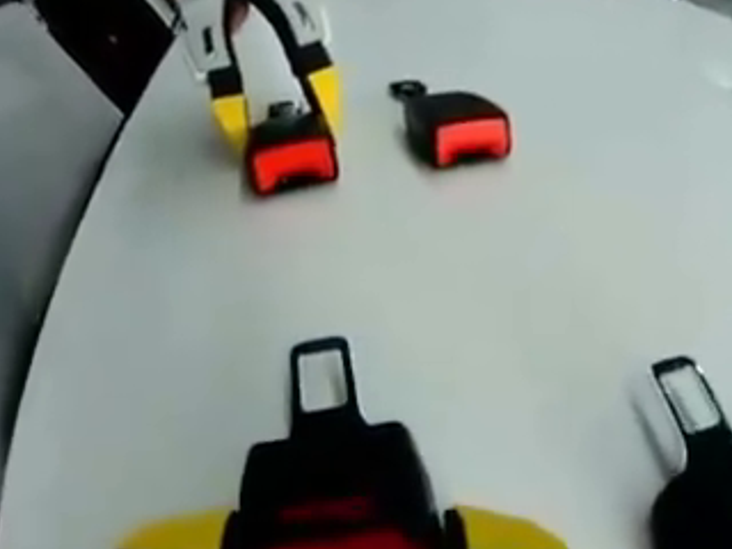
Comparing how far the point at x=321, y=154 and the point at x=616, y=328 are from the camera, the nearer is the point at x=616, y=328.
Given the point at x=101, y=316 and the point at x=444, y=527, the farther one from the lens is the point at x=101, y=316.
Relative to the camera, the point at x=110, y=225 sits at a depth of 27.4 cm.
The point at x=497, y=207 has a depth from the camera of 23.8 cm.
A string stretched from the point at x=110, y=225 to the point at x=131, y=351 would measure 12.4 cm.
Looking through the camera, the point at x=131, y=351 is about 18.7 cm away.
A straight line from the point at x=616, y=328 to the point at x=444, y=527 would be 10.8 cm long.
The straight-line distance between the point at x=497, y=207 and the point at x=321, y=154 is 9.7 cm.
